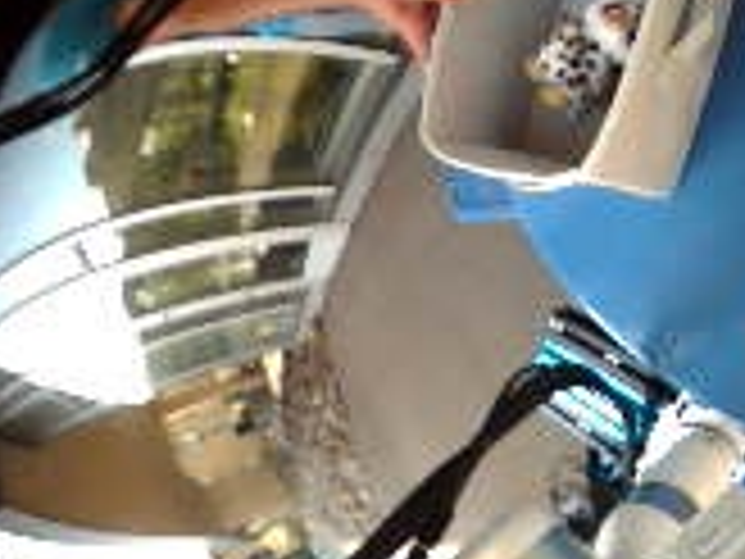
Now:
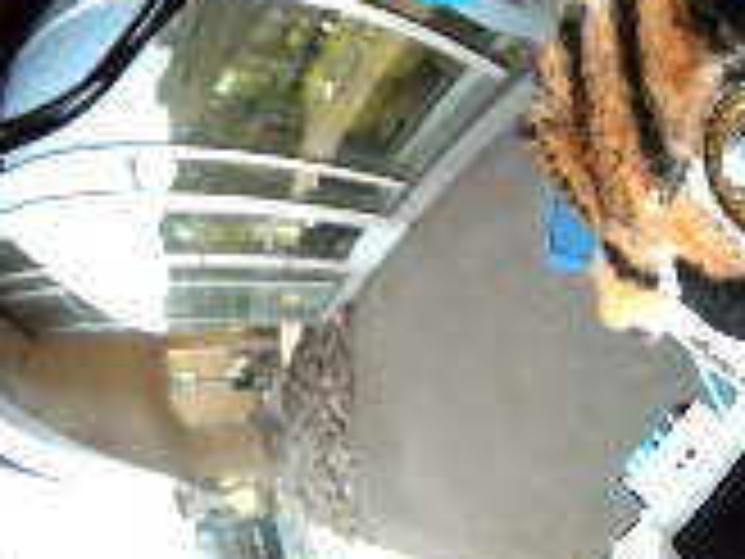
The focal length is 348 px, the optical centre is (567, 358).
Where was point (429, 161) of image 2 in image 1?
[351, 159]
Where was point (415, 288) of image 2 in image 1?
[371, 284]
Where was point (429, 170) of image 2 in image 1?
[354, 168]
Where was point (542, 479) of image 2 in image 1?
[526, 431]
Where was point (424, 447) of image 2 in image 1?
[418, 433]
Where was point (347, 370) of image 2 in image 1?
[333, 381]
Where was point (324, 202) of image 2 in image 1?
[270, 225]
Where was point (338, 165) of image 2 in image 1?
[274, 188]
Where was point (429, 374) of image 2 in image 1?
[404, 362]
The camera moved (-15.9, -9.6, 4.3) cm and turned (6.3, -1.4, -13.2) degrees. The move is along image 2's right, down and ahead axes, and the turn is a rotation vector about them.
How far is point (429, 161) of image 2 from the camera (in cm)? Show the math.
Same point in image 1: (351, 159)
Lens distortion: too large to triangulate
Estimated depth ~ 206.5 cm
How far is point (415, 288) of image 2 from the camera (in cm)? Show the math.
Same point in image 1: (371, 284)
Lens distortion: too large to triangulate
Estimated depth ~ 261.7 cm
